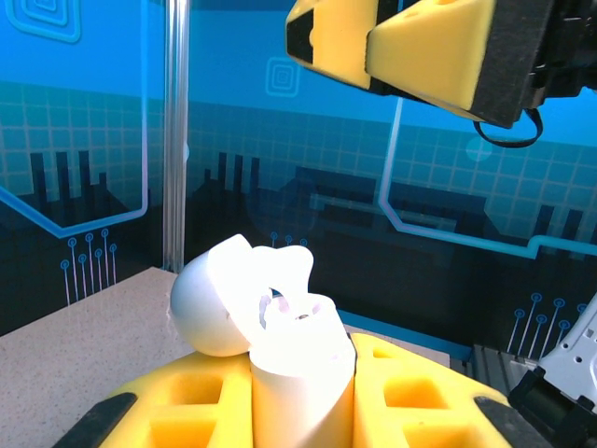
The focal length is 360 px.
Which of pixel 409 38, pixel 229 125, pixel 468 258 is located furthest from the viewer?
pixel 229 125

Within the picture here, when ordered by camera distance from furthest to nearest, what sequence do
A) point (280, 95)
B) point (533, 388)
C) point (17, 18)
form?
point (280, 95) → point (17, 18) → point (533, 388)

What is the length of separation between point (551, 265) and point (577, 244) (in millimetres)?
55

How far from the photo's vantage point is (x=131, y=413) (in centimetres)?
6.2

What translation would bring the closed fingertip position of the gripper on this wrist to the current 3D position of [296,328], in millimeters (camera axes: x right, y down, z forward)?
(-2, -9, -4)

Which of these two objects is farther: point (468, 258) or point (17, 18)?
point (468, 258)

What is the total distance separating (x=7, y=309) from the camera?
1.952 feet

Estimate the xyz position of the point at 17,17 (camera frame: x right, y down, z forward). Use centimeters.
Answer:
(-41.1, -30.2, 52.8)

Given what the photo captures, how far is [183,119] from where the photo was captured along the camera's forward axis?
842mm

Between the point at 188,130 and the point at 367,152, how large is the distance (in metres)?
0.424

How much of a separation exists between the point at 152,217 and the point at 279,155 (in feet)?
1.138

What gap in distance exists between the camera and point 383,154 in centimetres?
71.0

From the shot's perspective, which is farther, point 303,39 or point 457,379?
point 303,39

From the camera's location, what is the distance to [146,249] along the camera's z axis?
87.2cm

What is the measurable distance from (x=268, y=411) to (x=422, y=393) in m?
0.031

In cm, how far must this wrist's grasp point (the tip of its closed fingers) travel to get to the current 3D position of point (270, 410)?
2.1

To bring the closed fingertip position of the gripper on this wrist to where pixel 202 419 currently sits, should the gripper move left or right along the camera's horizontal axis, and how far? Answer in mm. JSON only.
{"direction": "left", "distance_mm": 17}

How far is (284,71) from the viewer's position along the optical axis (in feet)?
2.429

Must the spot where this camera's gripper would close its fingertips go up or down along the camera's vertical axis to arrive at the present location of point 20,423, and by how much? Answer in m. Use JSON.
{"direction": "down", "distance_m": 0.212}

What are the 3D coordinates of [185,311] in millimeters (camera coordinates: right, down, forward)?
(-23, 18, 75)

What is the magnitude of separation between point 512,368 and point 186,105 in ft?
2.849

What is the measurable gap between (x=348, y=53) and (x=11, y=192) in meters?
0.614

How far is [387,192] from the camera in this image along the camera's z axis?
725 mm

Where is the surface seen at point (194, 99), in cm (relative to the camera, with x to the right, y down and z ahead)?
(-23.8, -28.4, 82.7)

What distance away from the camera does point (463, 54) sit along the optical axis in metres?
0.118

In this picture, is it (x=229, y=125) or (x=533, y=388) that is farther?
(x=229, y=125)

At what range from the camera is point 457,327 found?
2.401 feet
